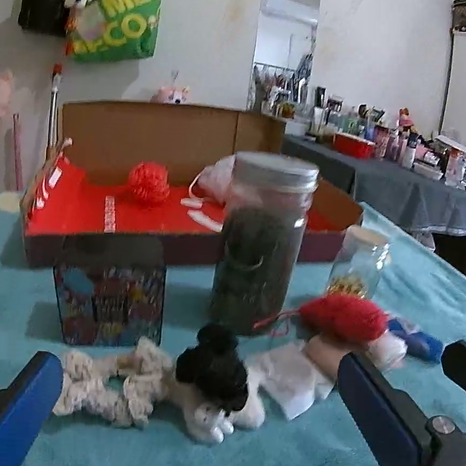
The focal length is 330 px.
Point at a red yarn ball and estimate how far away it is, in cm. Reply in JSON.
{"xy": [148, 183], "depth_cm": 43.1}
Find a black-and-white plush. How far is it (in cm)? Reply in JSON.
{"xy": [217, 384], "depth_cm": 15.3}
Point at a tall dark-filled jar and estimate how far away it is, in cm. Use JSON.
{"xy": [263, 246], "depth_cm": 20.9}
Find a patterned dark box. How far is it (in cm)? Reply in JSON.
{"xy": [109, 293], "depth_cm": 19.5}
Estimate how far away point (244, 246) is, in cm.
21.4
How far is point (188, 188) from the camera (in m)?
0.544
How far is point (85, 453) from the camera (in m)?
0.141
